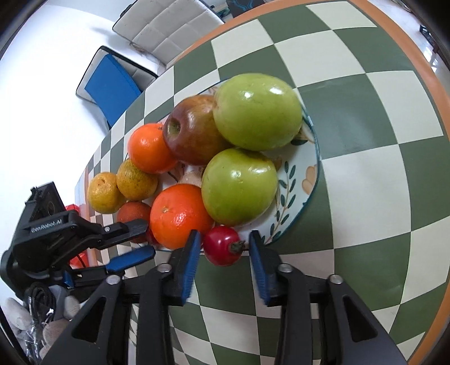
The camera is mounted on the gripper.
**For a 1 centimeter opening, is the small red fruit at (222, 246) narrow enough? True or false?**
false

**Let me check the distance from the round table at (366, 182) to the small red fruit at (222, 246). In cm, please. Just the number.**
12.4

**Estimate the true distance between the blue cushion at (112, 84) and the dark red apple at (194, 129). In cm, please. Just the number.**
91.0

